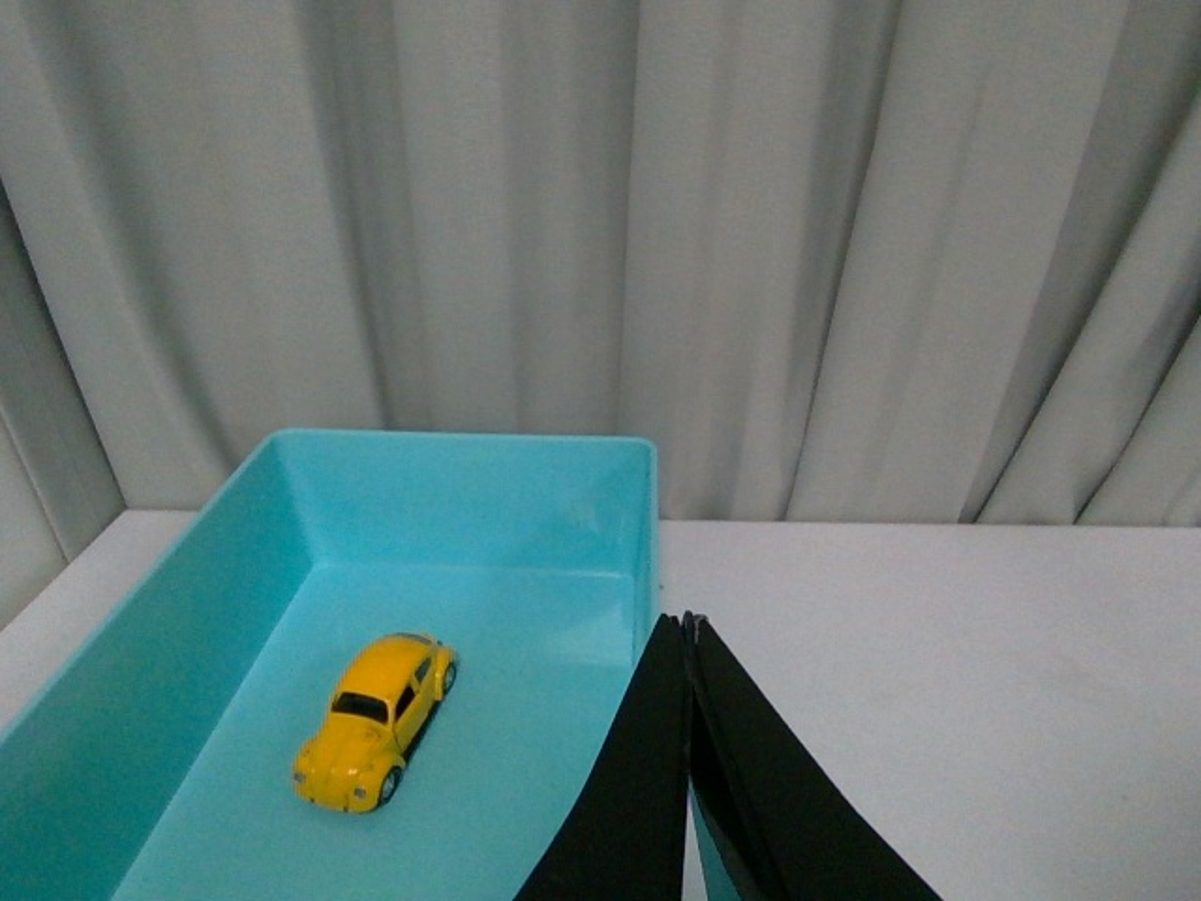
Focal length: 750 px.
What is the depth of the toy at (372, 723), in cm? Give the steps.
True size ≈ 9.0 cm
Endpoints: (328, 807), (420, 634)
Size in pixels = √((420 − 328)² + (807 − 634)²) = 196 px
Depth = focal length × true size ÷ size in pixels = 750 × 9.0 ÷ 196 = 34.4 cm
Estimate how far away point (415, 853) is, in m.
0.332
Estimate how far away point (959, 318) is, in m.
0.448
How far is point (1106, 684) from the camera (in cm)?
43.1
